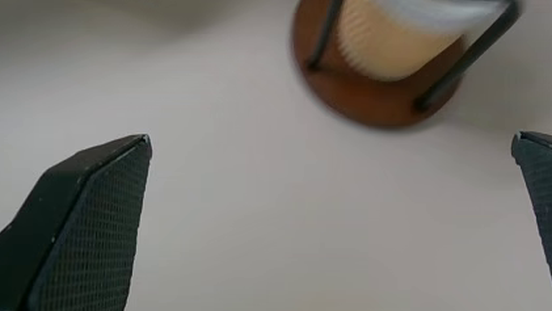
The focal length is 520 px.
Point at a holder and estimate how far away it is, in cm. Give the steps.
Location: (405, 103)
Edge pixels: (299, 6), (468, 67)
Apparent size = sqrt((468 - 299)^2 + (67 - 6)^2) = 180 px
Actual size ≈ 10.7 cm
Depth = focal length * actual size / apparent size = 520 * 10.7 / 180 = 30.9 cm
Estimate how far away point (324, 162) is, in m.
0.292
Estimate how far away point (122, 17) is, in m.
0.303
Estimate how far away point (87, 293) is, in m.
0.070
